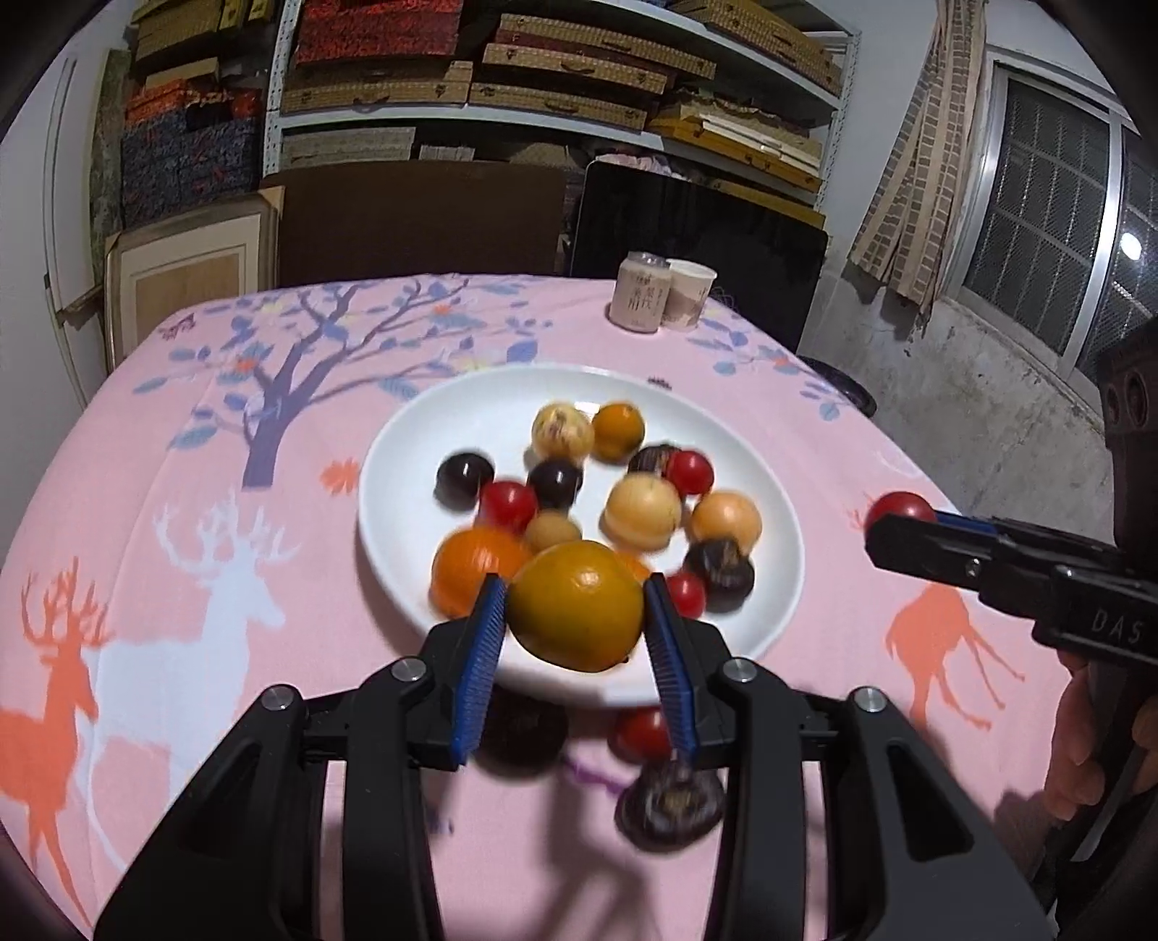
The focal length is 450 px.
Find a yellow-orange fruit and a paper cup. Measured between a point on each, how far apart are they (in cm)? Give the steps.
Yellow-orange fruit: pixel (575, 604), depth ≈ 10.6 cm
Paper cup: pixel (688, 292), depth ≈ 51.3 cm
Gap across the image ≈ 30.1 cm
Depth gap = 51.3 - 10.6 = 40.7 cm
Straight-line distance = √(gap across the image² + depth gap²) = √(30.1² + 40.7²) = 50.6 cm
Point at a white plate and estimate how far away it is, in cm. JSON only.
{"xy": [406, 463], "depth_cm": 24.7}
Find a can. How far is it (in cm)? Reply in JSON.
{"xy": [637, 291], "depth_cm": 48.7}
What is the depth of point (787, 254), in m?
1.34
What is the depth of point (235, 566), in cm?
19.0
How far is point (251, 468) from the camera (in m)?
0.24
